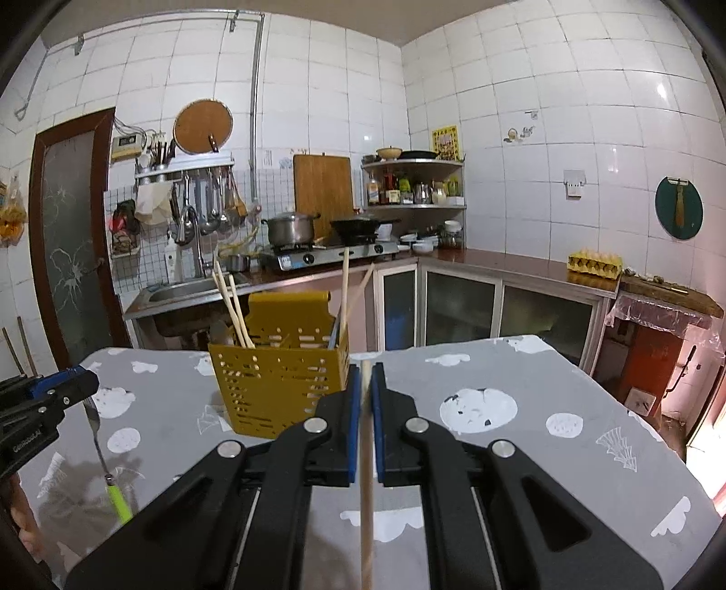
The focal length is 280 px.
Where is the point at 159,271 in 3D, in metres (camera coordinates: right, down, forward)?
(-1.163, -0.150, 1.276)

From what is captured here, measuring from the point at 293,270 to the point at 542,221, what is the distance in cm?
148.5

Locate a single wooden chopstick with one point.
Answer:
[365,459]

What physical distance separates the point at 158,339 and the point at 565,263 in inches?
85.94

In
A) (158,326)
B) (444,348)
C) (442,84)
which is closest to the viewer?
(444,348)

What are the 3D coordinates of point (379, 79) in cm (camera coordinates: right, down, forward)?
(12.6, -183.4, 181.7)

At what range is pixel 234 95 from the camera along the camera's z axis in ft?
4.153

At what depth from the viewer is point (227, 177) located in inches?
53.53

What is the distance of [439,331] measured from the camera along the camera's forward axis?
163.5 cm

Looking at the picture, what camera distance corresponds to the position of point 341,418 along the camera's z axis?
8.5cm

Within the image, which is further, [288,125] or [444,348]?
[288,125]

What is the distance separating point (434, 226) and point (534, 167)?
0.927m

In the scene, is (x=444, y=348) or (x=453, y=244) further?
(x=453, y=244)

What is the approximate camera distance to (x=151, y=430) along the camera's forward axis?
27.8 centimetres

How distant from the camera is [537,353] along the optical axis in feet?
1.490

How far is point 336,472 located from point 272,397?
248mm

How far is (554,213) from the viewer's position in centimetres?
134.8

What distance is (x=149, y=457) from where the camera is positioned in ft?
0.756
